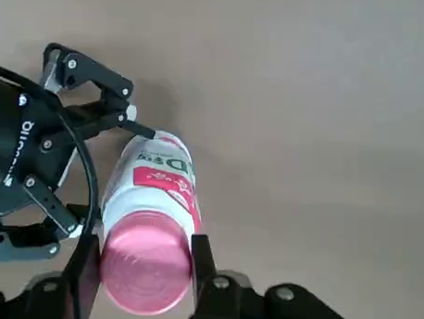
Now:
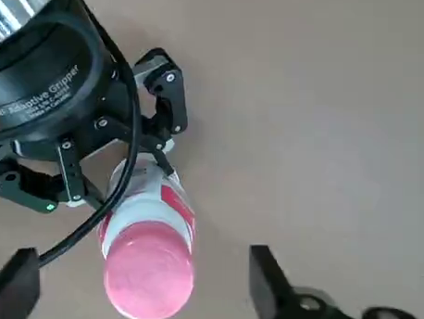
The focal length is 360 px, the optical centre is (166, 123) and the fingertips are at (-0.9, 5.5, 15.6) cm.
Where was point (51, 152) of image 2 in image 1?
[24, 197]
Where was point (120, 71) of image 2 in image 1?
[29, 91]
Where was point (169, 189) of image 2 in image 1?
[142, 168]
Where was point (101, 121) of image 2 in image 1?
[44, 143]
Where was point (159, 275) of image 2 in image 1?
[153, 266]
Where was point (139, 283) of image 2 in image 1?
[138, 279]
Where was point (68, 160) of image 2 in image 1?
[40, 196]
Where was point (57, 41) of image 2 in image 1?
out of view
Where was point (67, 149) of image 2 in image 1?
[33, 186]
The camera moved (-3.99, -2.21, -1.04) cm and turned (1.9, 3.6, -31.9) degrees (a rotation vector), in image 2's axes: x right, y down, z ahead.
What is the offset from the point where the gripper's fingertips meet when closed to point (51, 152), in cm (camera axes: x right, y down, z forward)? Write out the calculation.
In image 1: (24, 197)
Lens distortion: small
Corrected for the turn = (24, 197) rotated by (-1.9, -3.6, 31.9) degrees = (-24, 116)
Parallax in x = -24 − 51 = -75 px
Pixels from centre = -24 − 166 = -190 px
Depth = (focal length × move right − pixels from centre × move ahead) ÷ parallax = (360 × (-3.99) − (-190) × (-1.04)) ÷ (-75) = (-1436.4 − 197.6) ÷ (-75) = -1634 ÷ (-75) = 21.8 cm
Right of the camera = (x − centre x) × depth ÷ focal length = (51 − 166) × 21.8 ÷ 360 = -7.0 cm
Down from the camera = (y − centre y) × depth ÷ focal length = (152 − 123) × 21.8 ÷ 360 = 1.8 cm
Offset = (right, down, depth) − fingertips = (-7.0, 1.8, 21.8) − (-0.9, 5.5, 15.6) = (-6.1, -3.7, 6.2) cm
Between the fingers? no
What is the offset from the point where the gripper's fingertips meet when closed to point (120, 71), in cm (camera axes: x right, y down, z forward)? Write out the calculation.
In image 1: (29, 91)
Lens distortion: small
Corrected for the turn = (29, 91) rotated by (-1.9, -3.6, 31.9) degrees = (40, 27)
Parallax in x = 40 − 120 = -80 px
Pixels from centre = 40 − 166 = -126 px
Depth = (focal length × move right − pixels from centre × move ahead) ÷ parallax = (360 × (-3.99) − (-126) × (-1.04)) ÷ (-80) = (-1436.4 − 131.04) ÷ (-80) = -1567.44 ÷ (-80) = 19.6 cm
Right of the camera = (x − centre x) × depth ÷ focal length = (120 − 166) × 19.6 ÷ 360 = -2.5 cm
Down from the camera = (y − centre y) × depth ÷ focal length = (71 − 123) × 19.6 ÷ 360 = -2.8 cm
Offset = (right, down, depth) − fingertips = (-2.5, -2.8, 19.6) − (-0.9, 5.5, 15.6) = (-1.6, -8.3, 4.0) cm
Between the fingers? no
